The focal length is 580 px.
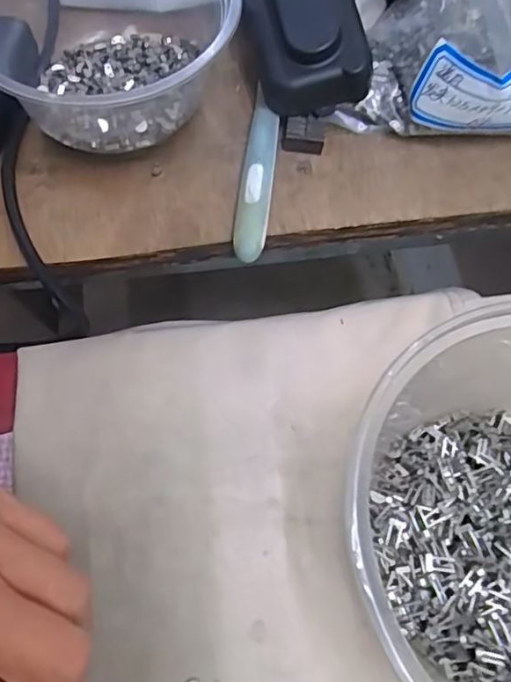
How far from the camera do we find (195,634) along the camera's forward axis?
0.719 feet

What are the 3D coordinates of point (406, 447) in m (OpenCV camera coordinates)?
(0.060, 0.042, 0.241)

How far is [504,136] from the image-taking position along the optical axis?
0.28 meters

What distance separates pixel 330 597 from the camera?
228mm

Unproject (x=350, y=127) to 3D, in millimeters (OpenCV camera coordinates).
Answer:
(45, -101, 271)

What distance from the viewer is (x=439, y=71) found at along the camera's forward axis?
0.24 m

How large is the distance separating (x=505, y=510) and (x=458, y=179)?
0.14 meters

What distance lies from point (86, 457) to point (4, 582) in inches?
2.87

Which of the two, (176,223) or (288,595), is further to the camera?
(176,223)

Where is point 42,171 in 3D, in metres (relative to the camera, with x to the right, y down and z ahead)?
(-0.098, -0.078, 0.258)

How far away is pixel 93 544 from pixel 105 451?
0.04 meters

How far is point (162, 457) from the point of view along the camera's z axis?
24.3 cm

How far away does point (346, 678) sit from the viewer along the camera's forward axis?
0.22m

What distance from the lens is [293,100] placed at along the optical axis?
25.6cm

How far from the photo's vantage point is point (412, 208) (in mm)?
261

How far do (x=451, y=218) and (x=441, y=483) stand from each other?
0.12 m

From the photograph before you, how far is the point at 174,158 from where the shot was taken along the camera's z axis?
264mm

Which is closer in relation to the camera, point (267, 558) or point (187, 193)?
point (267, 558)

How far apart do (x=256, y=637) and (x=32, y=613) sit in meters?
0.09

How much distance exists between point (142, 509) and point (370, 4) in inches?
10.20

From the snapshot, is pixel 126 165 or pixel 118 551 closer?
pixel 118 551
